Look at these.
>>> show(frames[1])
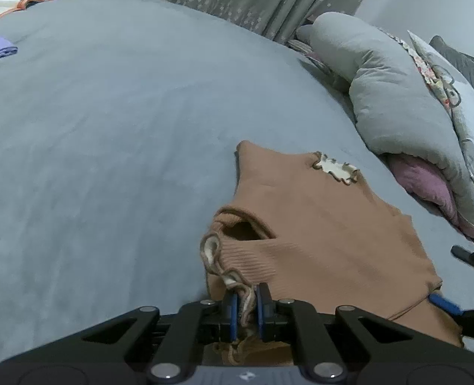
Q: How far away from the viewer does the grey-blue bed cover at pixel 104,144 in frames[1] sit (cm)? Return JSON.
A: {"value_cm": 24.5}
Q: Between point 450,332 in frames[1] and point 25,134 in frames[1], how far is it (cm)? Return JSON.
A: {"value_cm": 54.2}
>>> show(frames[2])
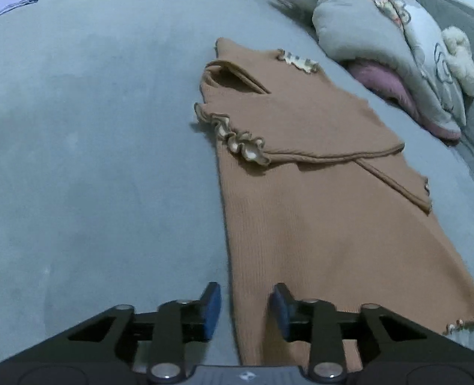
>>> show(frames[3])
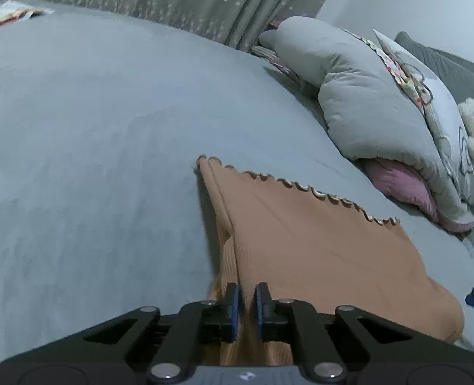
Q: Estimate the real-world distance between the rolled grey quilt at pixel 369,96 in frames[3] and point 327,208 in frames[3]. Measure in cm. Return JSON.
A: {"value_cm": 43.0}
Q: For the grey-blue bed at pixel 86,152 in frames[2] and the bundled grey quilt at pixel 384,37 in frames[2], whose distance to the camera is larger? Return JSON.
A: {"value": "bundled grey quilt"}
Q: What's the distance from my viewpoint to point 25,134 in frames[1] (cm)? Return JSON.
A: {"value_cm": 20.8}
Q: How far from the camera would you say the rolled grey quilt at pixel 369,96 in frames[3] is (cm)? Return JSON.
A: {"value_cm": 61.1}
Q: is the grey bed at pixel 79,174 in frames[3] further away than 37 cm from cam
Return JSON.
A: {"value": false}
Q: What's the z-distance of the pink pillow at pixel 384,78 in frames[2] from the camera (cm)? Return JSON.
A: {"value_cm": 64.0}
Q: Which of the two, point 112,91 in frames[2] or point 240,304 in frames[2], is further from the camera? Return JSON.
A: {"value": "point 112,91 in frames[2]"}
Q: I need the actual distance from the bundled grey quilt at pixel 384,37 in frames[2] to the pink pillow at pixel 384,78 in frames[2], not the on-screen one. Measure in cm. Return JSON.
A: {"value_cm": 13.2}
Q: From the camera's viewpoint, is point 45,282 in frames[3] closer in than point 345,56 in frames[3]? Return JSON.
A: {"value": true}
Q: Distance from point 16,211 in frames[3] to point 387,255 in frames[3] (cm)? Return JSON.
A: {"value_cm": 41.6}
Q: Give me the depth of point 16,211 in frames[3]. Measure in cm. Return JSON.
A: {"value_cm": 17.0}
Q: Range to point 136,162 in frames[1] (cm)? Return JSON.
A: {"value_cm": 24.7}
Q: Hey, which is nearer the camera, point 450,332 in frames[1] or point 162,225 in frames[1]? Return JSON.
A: {"value": "point 162,225 in frames[1]"}
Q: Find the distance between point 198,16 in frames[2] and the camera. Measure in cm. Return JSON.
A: {"value_cm": 50.6}
